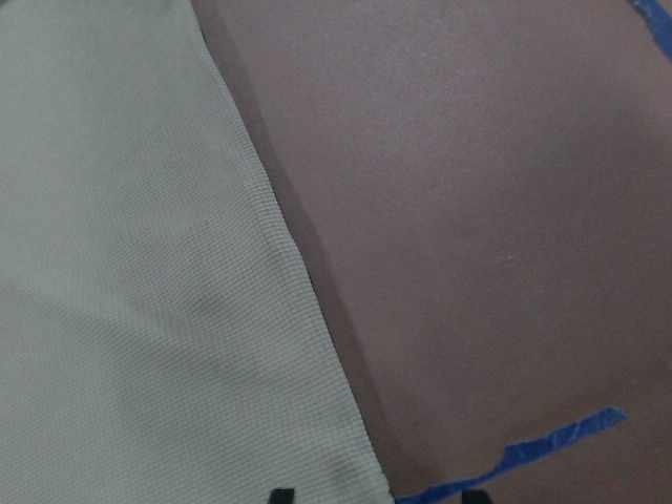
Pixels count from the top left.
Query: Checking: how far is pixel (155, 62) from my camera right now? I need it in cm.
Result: 25.0cm.
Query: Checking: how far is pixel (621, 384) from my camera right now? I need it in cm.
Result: 15.2cm.
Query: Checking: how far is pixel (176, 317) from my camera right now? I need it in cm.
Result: 20.6cm.
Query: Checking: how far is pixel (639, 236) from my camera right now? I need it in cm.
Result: 16.1cm.
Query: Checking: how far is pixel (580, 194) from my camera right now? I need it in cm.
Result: 17.1cm.
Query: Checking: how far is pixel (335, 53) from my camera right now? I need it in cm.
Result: 21.8cm.
